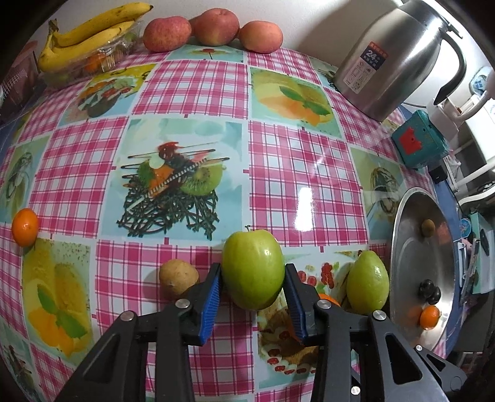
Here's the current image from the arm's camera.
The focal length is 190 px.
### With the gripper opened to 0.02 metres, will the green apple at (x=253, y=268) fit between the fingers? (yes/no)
No.

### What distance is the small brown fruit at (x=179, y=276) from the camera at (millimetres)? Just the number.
103

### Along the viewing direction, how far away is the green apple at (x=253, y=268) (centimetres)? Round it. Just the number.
10

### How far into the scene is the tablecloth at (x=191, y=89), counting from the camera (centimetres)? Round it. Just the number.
17

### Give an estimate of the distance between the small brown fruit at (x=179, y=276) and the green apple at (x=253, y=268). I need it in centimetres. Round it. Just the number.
4

